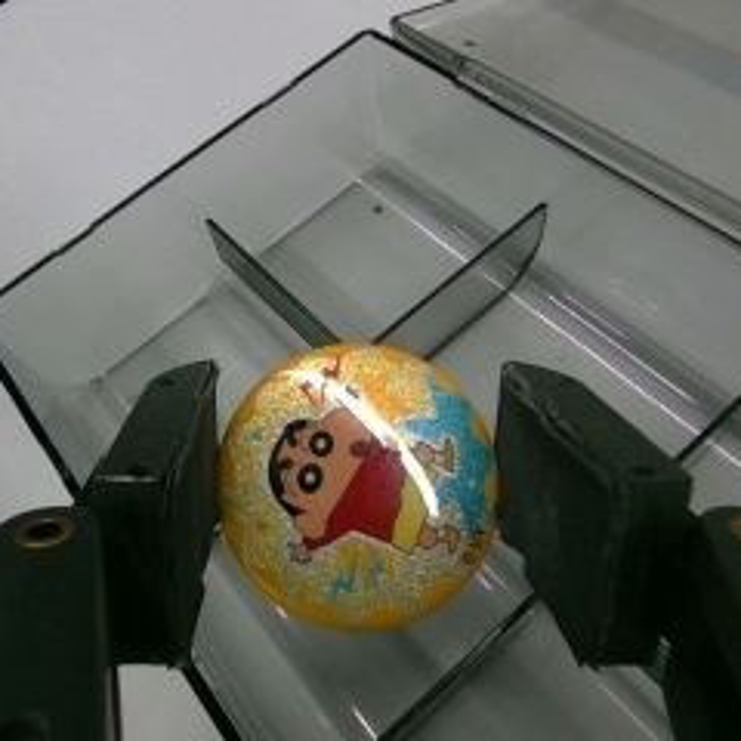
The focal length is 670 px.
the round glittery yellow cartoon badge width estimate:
4 cm
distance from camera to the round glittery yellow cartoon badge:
9 cm
